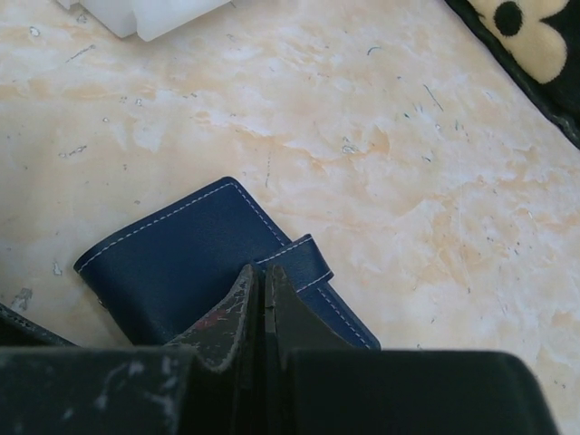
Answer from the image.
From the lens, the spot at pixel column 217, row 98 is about 20.4 cm away.
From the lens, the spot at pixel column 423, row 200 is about 23.2 cm away.
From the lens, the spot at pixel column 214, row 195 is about 16.0 cm away.
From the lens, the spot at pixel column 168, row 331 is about 13.8 cm away.
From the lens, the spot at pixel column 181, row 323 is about 14.1 cm away.
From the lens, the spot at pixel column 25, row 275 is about 13.3 cm away.
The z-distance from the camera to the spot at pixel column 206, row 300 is 14.6 cm.
